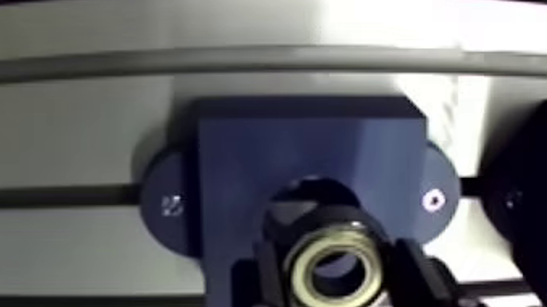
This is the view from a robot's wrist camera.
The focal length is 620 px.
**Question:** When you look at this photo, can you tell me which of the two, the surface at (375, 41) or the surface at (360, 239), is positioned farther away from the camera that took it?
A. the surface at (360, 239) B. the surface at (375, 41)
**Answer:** B

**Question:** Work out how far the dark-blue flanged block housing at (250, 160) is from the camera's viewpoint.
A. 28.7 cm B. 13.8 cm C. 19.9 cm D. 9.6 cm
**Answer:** C

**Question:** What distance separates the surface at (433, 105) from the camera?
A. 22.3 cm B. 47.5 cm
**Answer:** A

